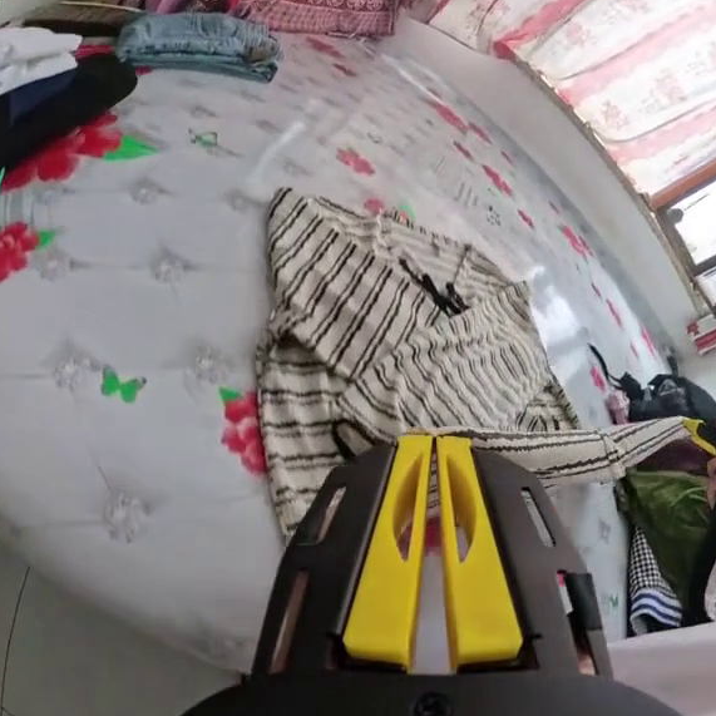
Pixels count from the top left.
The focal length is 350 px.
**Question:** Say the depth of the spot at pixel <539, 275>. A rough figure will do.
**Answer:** 0.85 metres

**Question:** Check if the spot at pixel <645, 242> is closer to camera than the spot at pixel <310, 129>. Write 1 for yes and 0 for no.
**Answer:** 0

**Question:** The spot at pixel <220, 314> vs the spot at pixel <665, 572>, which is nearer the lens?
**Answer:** the spot at pixel <220, 314>

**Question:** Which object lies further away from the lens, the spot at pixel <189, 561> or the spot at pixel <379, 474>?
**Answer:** the spot at pixel <189, 561>

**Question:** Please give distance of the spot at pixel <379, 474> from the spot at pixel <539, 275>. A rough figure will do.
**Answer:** 0.92 metres

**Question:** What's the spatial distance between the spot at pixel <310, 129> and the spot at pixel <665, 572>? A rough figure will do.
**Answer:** 1.08 metres

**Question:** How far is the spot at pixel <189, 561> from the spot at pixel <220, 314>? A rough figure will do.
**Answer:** 0.21 metres

